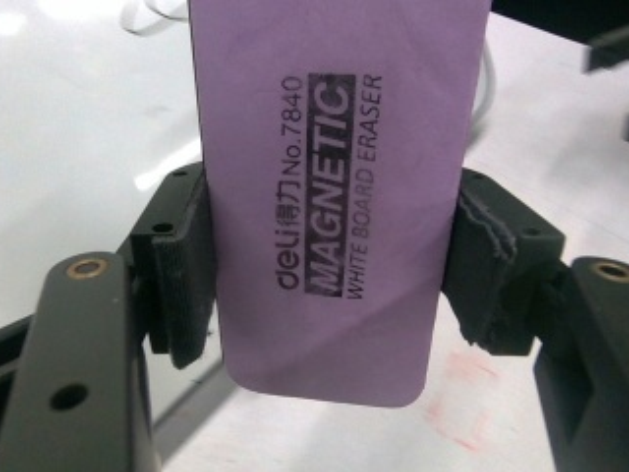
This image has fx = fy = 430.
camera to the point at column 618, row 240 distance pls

29.9 centimeters

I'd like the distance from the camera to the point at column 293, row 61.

8.4 centimeters

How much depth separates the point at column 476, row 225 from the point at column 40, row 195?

19.8 centimeters

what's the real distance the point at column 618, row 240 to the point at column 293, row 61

30.4 centimeters

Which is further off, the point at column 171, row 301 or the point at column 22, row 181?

The point at column 22, row 181

